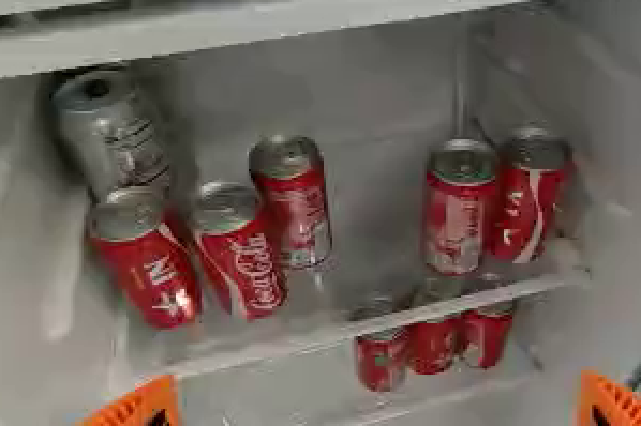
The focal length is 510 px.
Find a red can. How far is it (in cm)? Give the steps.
Pixel: (151, 264)
Edges: (113, 192), (175, 324)
Apparent span = √((175 − 113)² + (324 − 192)²) = 146 px
True span ≈ 10.6 cm
Depth = focal length × true span / apparent span = 510 × 10.6 / 146 = 37.0 cm
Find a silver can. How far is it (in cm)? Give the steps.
Pixel: (103, 105)
Edges: (64, 149), (159, 123)
Apparent span = √((159 − 64)² + (149 − 123)²) = 98 px
True span ≈ 6.5 cm
Depth = focal length × true span / apparent span = 510 × 6.5 / 98 = 33.8 cm
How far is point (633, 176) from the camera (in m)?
0.357
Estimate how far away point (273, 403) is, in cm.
50.6
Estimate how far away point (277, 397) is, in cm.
51.0
